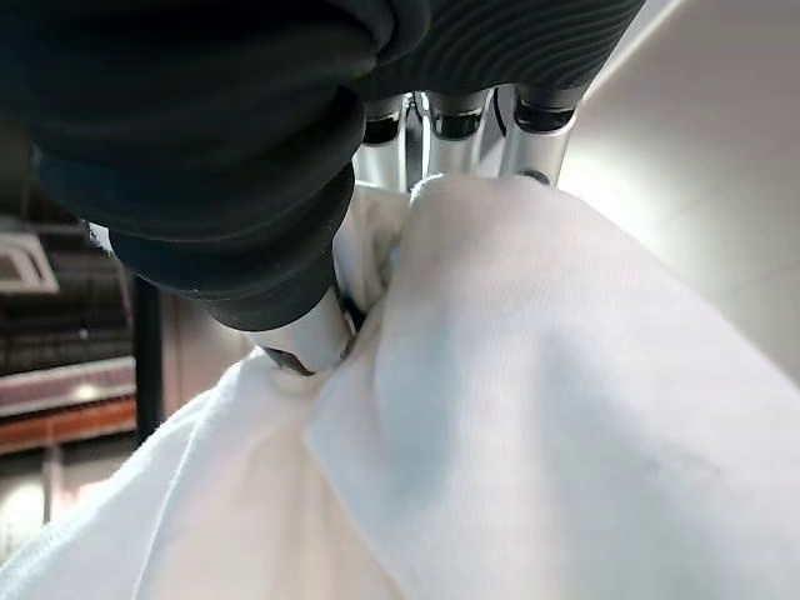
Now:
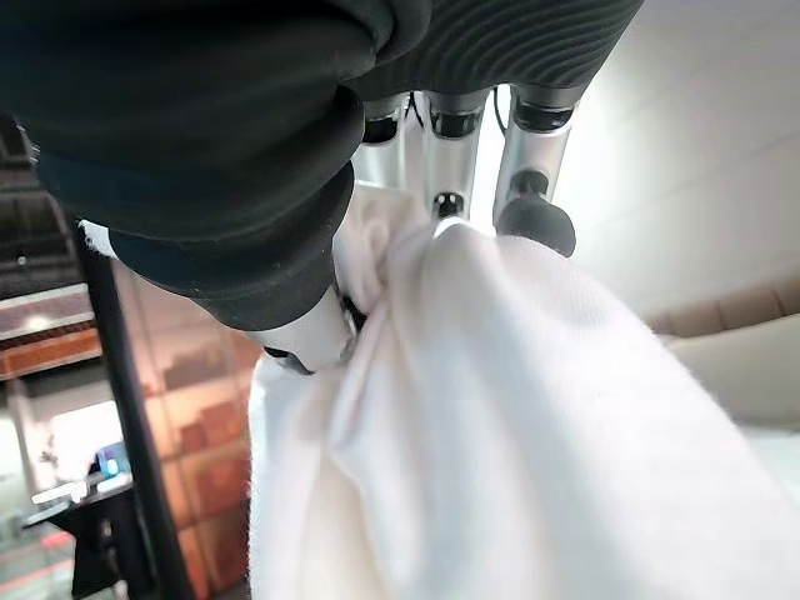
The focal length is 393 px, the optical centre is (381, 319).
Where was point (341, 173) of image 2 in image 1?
on the gripper
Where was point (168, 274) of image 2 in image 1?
on the gripper
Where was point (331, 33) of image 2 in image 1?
on the gripper
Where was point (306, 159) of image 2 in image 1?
on the gripper
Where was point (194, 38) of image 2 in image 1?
on the gripper
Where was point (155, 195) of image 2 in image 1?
on the gripper
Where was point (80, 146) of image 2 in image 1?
on the gripper
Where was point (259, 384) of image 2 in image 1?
on the gripper
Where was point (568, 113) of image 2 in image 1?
on the gripper
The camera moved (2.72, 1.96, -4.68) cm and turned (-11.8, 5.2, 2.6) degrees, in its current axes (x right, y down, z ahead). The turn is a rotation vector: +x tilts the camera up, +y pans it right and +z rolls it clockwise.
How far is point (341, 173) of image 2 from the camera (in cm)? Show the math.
Same point in image 1: it moves with the camera, so can't triangulate
Depth by eye ≈ 6.6 cm
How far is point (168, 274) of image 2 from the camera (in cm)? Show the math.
Same point in image 1: it moves with the camera, so can't triangulate
Depth by eye ≈ 6.2 cm
